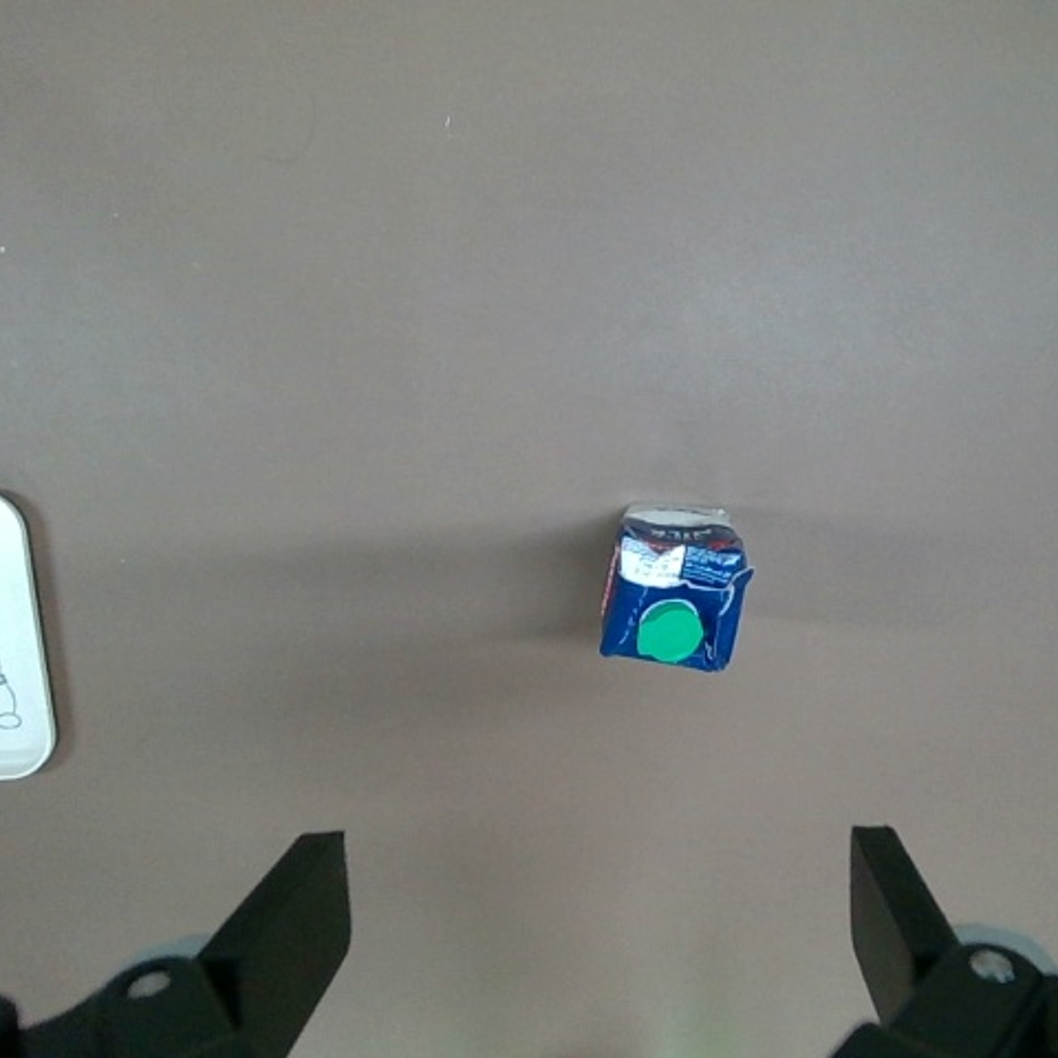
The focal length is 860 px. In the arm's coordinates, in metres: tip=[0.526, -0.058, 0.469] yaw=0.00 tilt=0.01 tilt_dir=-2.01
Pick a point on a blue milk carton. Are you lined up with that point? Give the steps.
Blue milk carton: at (682, 571)
Going straight down, the gripper lands at: (631, 583)
Error right in the image ≈ 0.026 m
Error up in the image ≈ 0.005 m
Image right, in the arm's axes = (cos(yaw), sin(yaw)) = (cos(0.00), sin(0.00)) = (1.000, 0.000)
Image up, in the arm's axes = (-sin(yaw), cos(yaw)) = (0.000, 1.000)
Move = error right · image right + error up · image up = 0.026 · (1.000, 0.000) + 0.005 · (0.000, 1.000) = (0.026, 0.005) m
New position = tip + move = (0.526, -0.058) + (0.026, 0.005) = (0.552, -0.053) m
Length of the move = √(0.026² + 0.005²) = 0.026 m
Lined up (within 0.02 m)? 0.026 ≥ 0.02, so no
